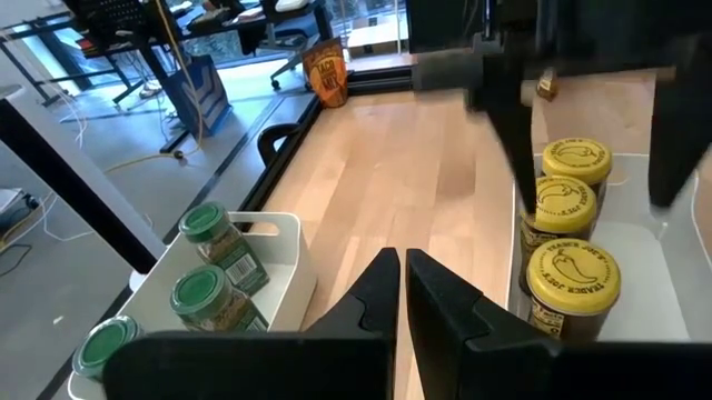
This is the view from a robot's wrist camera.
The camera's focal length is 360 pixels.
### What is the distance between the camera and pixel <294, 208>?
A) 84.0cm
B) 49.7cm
B

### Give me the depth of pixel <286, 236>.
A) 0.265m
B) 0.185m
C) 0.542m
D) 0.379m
D

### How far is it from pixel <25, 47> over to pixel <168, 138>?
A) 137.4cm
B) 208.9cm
B

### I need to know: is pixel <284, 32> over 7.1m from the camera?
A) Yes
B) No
B

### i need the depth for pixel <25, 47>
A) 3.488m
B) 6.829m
A

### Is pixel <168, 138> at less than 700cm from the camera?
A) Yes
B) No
A

